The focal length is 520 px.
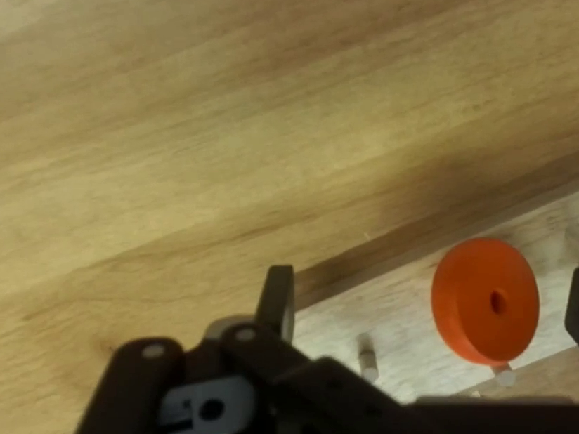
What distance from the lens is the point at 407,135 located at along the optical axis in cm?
16.9

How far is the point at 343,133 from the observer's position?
170 mm

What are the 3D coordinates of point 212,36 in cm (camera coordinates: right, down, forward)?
(-2.4, -5.6, 16.4)

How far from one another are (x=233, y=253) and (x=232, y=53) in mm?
67

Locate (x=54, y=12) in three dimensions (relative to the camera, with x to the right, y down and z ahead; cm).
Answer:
(-7.1, -6.3, 16.6)

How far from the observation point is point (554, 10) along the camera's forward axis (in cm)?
15.5

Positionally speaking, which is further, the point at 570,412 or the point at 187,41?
the point at 187,41

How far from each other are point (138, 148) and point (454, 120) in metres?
0.10

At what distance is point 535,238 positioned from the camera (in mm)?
165

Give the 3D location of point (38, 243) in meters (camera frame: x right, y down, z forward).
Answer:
(-0.087, 0.009, 0.188)

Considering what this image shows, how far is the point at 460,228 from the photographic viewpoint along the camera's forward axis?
6.91 inches

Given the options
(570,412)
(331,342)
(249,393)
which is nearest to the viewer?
(570,412)

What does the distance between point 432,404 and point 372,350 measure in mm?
87

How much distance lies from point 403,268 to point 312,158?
4.8 cm

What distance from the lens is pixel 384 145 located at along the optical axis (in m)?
0.17

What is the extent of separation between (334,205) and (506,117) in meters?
0.06

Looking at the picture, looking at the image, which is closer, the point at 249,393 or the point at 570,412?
the point at 570,412

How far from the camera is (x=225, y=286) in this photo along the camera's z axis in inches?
7.40

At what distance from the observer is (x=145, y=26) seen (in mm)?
165

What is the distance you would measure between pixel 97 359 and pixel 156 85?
0.10 meters

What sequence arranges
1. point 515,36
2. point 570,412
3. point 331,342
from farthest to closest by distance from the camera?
point 331,342
point 515,36
point 570,412

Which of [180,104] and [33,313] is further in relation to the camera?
[33,313]

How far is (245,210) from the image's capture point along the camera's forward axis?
17.9cm
